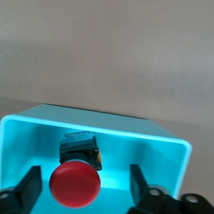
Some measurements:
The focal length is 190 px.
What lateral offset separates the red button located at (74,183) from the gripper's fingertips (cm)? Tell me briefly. Approximately 0.8 centimetres left.
